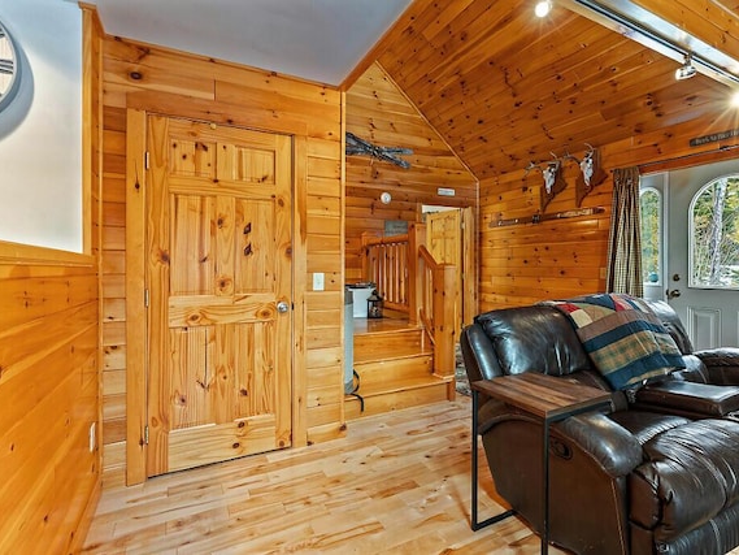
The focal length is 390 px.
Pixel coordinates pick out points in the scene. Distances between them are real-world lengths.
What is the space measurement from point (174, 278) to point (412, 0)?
1951 millimetres

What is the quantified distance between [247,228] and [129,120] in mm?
833

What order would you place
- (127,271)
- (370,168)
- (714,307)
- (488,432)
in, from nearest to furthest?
1. (488,432)
2. (127,271)
3. (714,307)
4. (370,168)

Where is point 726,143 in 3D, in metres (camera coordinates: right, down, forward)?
(2.98, -1.11, 3.12)

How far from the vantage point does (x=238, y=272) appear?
8.12 feet

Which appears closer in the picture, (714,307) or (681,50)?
(681,50)

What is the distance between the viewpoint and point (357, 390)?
129 inches

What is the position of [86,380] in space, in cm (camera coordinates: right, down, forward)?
(-132, 48, 189)

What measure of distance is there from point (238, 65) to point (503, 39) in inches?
97.3

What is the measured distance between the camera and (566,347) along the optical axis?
1.99 meters

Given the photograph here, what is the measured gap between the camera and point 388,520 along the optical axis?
1860 mm

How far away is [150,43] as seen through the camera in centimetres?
226

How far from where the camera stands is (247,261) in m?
2.50

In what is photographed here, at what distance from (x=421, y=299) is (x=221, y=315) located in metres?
2.01

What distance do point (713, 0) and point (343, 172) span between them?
2.55m

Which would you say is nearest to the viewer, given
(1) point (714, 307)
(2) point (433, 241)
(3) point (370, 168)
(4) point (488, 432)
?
(4) point (488, 432)

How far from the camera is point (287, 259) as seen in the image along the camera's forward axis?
2.60 metres

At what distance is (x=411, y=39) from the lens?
4257mm

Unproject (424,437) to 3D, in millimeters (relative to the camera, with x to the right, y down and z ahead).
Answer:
(393, 1140, 2774)

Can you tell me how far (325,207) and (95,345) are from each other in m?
1.54

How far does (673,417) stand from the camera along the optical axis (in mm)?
1740

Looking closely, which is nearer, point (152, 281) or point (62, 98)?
point (62, 98)

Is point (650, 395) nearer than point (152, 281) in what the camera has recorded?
Yes
